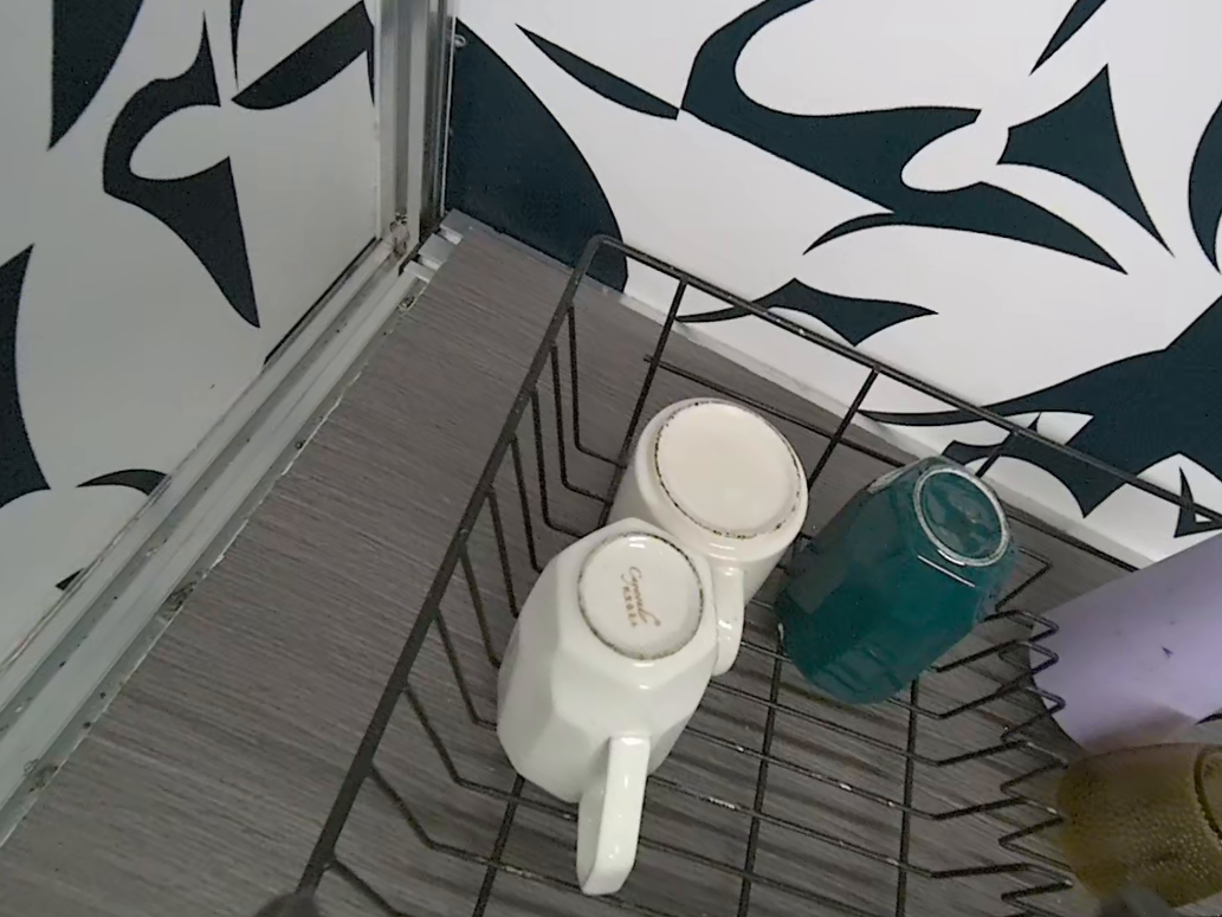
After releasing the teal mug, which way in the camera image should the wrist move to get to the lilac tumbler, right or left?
Right.
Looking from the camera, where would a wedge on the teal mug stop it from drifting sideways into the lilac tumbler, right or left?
Right.
